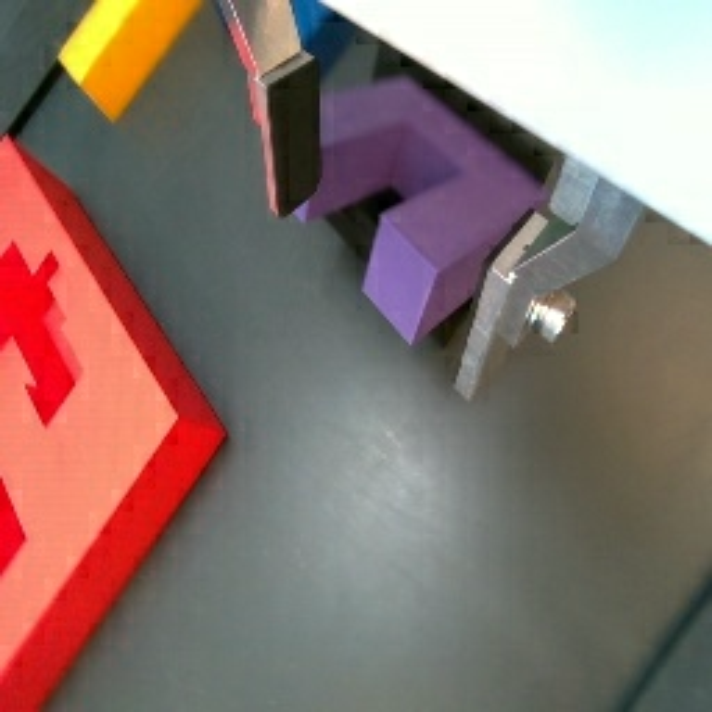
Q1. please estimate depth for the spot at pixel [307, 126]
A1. Approximately 6.2 inches

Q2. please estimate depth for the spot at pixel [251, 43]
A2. Approximately 5.4 inches

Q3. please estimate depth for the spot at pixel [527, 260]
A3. Approximately 4.0 inches

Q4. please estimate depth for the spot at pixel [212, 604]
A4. Approximately 10.1 inches

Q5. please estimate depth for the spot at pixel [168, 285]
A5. Approximately 12.3 inches

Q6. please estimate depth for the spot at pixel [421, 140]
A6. Approximately 8.7 inches

